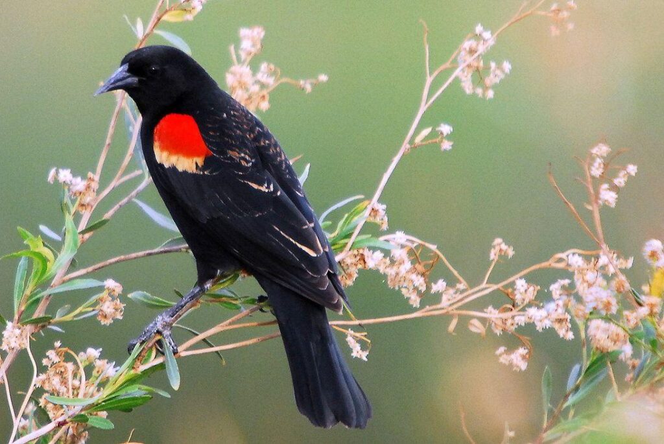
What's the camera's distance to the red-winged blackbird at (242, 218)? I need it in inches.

roughly 22.8 in

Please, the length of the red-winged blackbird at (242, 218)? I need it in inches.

roughly 8.1 in

